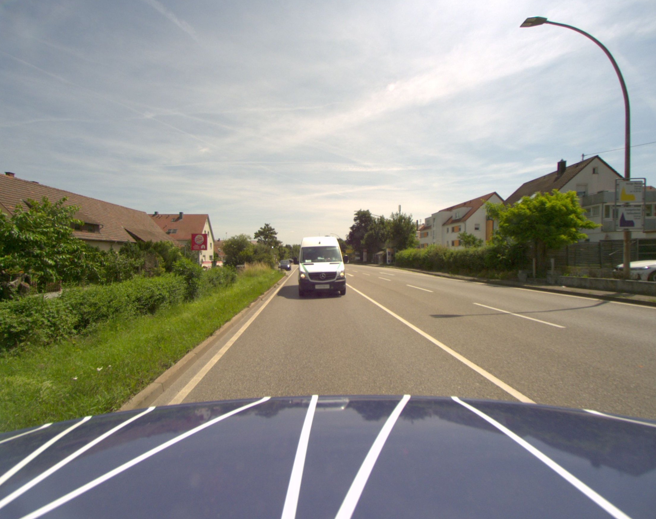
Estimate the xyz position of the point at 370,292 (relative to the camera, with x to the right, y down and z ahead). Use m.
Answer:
(1.95, 1.54, 12.70)

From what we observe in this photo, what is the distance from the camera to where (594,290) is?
10.7 m

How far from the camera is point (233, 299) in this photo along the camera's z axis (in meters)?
9.49

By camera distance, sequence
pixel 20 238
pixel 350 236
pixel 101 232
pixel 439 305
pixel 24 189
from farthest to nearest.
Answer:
1. pixel 350 236
2. pixel 101 232
3. pixel 24 189
4. pixel 439 305
5. pixel 20 238

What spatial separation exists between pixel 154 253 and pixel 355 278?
67.7 feet

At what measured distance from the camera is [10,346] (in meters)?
4.77

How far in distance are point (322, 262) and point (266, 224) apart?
40.7 metres

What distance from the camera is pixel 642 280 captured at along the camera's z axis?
1056 centimetres

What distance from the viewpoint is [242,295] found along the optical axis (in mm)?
10460

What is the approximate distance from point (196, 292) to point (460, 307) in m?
10.4

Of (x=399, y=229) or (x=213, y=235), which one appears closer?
(x=399, y=229)

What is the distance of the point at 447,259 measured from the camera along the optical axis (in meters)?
22.9

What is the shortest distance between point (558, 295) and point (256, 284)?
1325 cm

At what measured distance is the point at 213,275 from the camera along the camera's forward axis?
52.4 ft

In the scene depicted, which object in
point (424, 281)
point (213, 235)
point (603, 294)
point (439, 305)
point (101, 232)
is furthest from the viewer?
point (213, 235)

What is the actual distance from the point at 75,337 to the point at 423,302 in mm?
9977

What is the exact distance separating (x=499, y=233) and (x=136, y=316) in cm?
1813

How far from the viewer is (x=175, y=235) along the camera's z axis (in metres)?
55.5

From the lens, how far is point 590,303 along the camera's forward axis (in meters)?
9.05

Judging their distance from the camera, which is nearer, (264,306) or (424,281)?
(264,306)

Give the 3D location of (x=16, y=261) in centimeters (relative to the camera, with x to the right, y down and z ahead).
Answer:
(-768, 5, 634)

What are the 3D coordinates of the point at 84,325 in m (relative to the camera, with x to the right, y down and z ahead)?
(-5.74, 1.55, 6.14)
